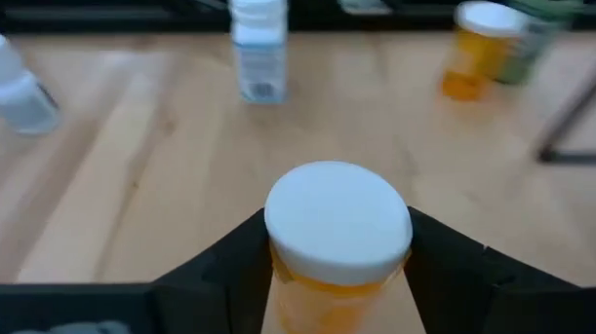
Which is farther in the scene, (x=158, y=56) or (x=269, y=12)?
(x=158, y=56)

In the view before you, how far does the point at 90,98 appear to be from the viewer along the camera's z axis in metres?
0.279

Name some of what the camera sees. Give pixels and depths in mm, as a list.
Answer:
- orange bottle (478, 47): 236 mm
- white cap (338, 220): 90 mm

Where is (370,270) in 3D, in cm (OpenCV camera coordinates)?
(1.9, 2.7, 8.1)

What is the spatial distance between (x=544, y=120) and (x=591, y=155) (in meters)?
0.042

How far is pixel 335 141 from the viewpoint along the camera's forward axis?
0.793 feet

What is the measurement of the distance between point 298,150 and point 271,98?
0.057 meters

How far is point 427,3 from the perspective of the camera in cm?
35.5

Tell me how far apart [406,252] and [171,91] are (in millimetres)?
261

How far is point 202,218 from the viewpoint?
7.84 inches

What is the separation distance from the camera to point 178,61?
31.5cm

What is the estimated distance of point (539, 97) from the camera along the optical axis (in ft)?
0.898

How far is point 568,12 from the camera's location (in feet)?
0.771

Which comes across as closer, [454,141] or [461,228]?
[461,228]

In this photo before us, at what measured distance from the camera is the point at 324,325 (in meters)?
0.108

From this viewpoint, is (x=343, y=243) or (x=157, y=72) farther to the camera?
(x=157, y=72)

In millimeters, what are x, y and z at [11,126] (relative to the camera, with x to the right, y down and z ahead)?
(-220, -31, 245)

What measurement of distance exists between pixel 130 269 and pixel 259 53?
0.540ft
